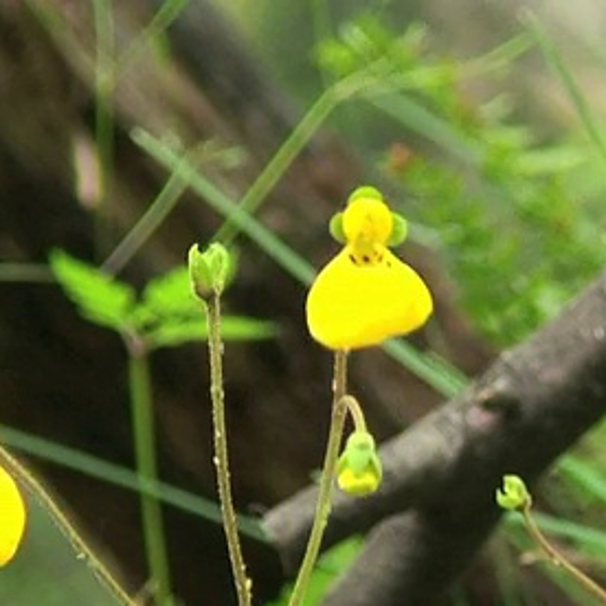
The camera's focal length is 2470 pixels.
Question: How far away does the small green leaf @ (93, 290) sit from the point where this was shot?
[A] 7 inches
[B] 15 inches
Answer: B

Question: I'm trying to tell which is farther from the camera, the pair of green leaves or the thin green stem @ (321, 503).
[A] the pair of green leaves
[B] the thin green stem
Answer: A

